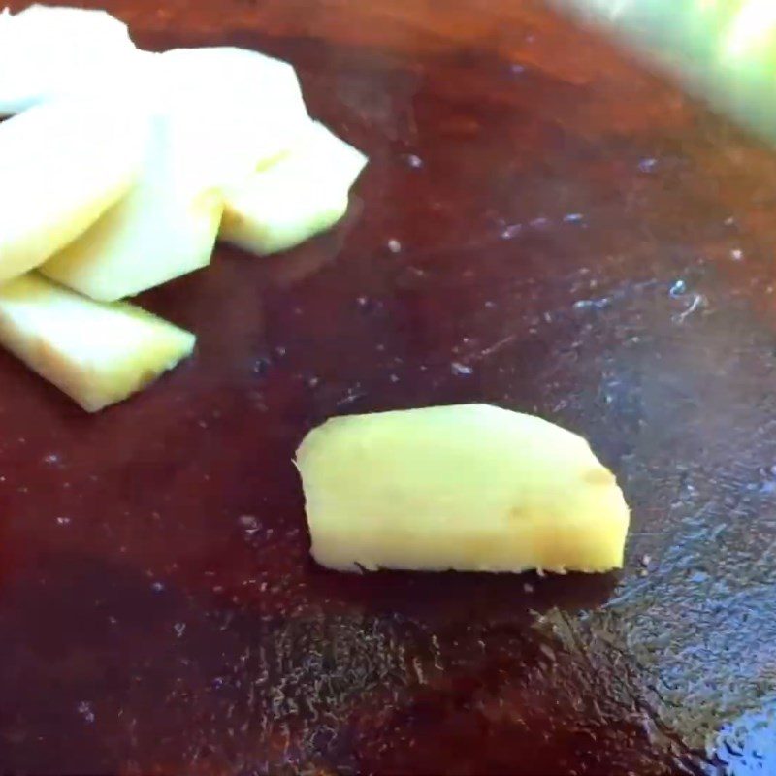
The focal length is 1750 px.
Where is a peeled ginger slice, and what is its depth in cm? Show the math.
Position in the image: (460, 495)
Opposite edges: (303, 480), (626, 509)
Size in the image = sqrt((626 - 303)^2 + (509 - 480)^2) = 324 px
True size: about 3.9 cm
Distance from the camera = focal length * true size / size in the image = 1750 * 3.9 / 324 = 21.1 cm
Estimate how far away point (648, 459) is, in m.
0.225
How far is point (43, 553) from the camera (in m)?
0.212
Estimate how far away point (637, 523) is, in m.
0.219
